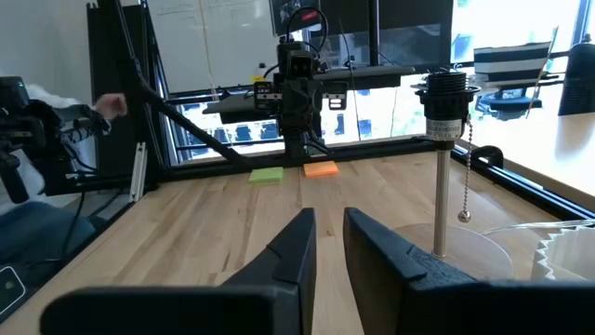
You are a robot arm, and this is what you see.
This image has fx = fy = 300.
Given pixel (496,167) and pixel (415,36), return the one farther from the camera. Pixel (415,36)
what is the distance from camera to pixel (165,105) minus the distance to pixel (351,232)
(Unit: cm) 61.8cm
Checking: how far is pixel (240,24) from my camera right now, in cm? 269.5cm
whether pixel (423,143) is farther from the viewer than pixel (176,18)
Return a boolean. False
